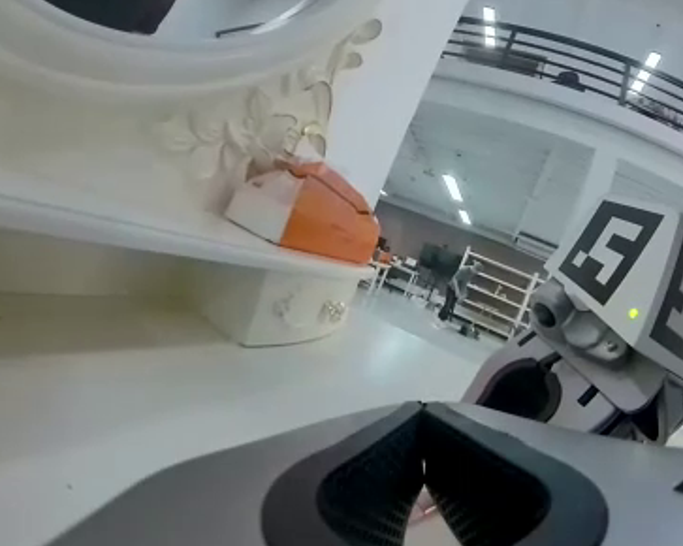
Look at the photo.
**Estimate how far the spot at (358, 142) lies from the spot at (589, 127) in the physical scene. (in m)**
2.63 meters

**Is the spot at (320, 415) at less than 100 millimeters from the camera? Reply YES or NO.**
NO

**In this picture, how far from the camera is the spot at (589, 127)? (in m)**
1.68 meters

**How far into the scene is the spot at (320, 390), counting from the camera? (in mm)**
223 millimeters

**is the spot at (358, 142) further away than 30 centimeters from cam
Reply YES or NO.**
YES

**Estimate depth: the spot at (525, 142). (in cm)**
234 centimeters

